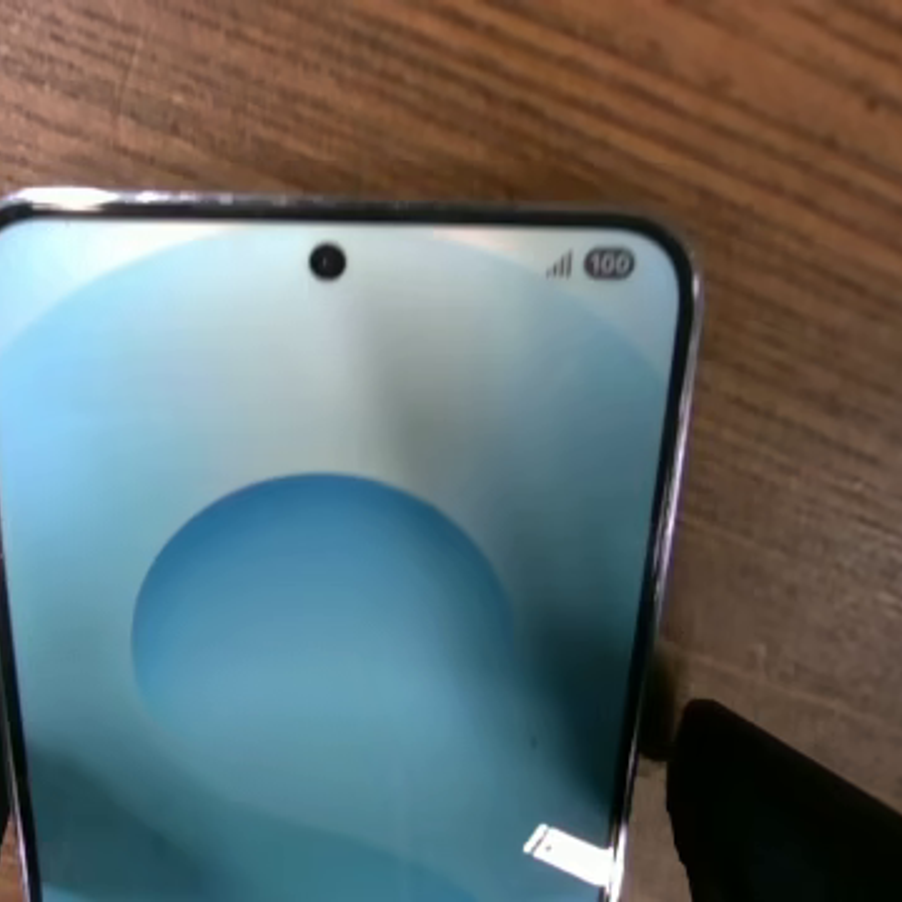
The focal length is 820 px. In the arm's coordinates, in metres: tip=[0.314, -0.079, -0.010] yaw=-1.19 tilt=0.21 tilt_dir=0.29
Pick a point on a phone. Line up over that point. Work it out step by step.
Phone: at (329, 402)
Going straight down, the gripper lands at: (346, 741)
Gap right in the picture ~ -0.003 m
Gap up in the picture ~ 0.041 m
Picture right, in the arm's axes = (cos(yaw), sin(yaw)) = (cos(-1.19), sin(-1.19)) = (0.372, -0.928)
Picture up, in the arm's axes = (-sin(yaw), cos(yaw)) = (0.928, 0.372)
Move = gap right * picture right + gap up * picture up = -0.003 * (0.372, -0.928) + 0.041 * (0.928, 0.372) = (0.037, 0.018) m
Goal = tip + move = (0.314, -0.079) + (0.037, 0.018) = (0.351, -0.061) m
Length of the move = sqrt(0.037**2 + 0.018**2) = 0.041 m
Lined up before the move (within 0.02 m)? 0.041 >= 0.02, so no
